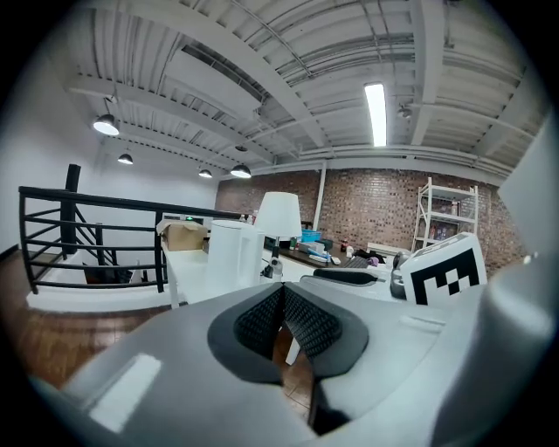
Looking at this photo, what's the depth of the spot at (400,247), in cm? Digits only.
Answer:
208.1
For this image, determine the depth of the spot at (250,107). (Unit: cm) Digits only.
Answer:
169.3
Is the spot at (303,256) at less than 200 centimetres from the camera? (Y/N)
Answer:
Y
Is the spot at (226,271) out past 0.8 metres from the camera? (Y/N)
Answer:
N
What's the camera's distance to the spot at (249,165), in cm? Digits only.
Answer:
501.6
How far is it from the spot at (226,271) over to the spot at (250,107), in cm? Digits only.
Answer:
237.7
